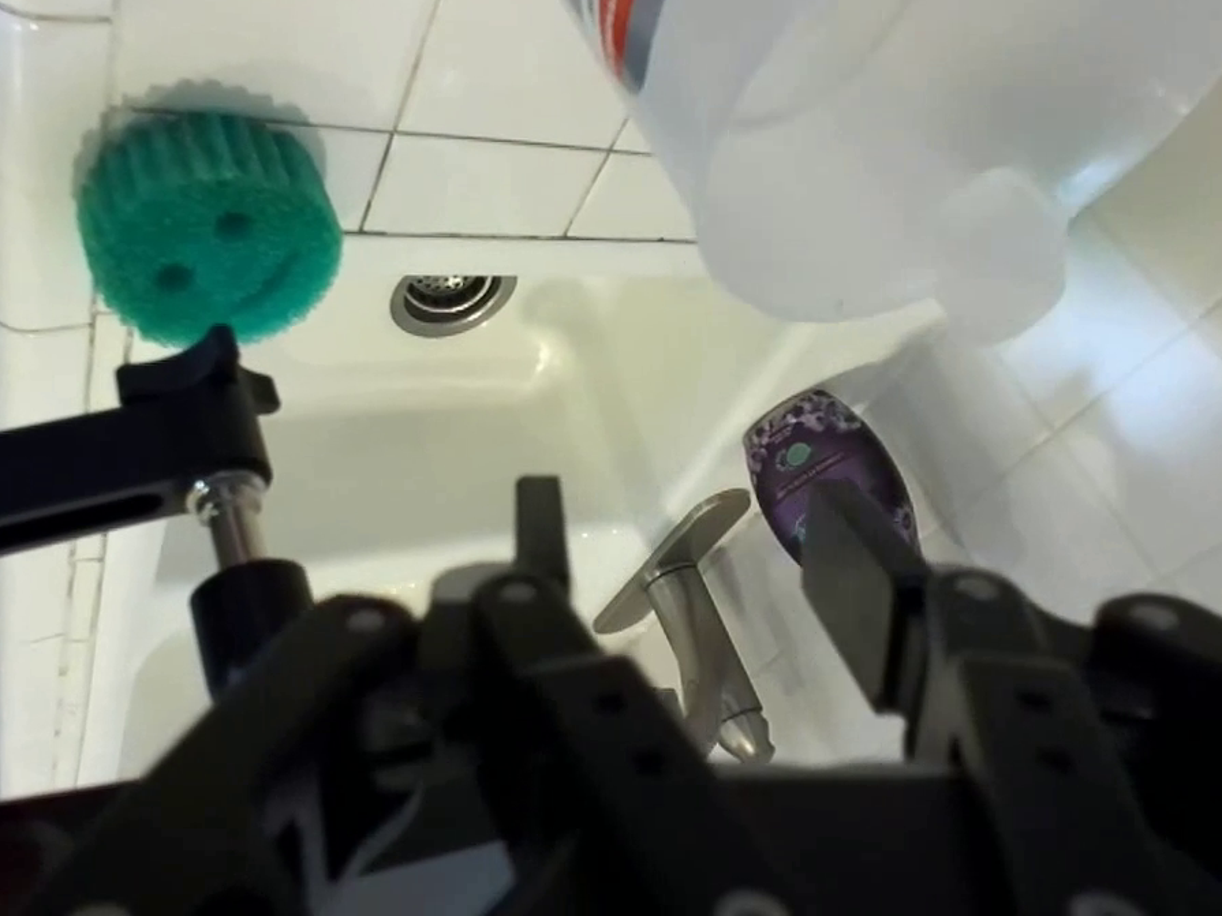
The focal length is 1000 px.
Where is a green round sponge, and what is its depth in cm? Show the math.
Location: (210, 231)
Opposite edges: (82, 235), (337, 220)
Apparent span = √((337 − 82)² + (235 − 220)²) = 255 px
True span ≈ 9.5 cm
Distance from the camera = focal length × true span / apparent span = 1000 × 9.5 / 255 = 37.3 cm
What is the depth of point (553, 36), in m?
0.414
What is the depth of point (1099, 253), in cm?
64.7
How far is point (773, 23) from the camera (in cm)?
19.2
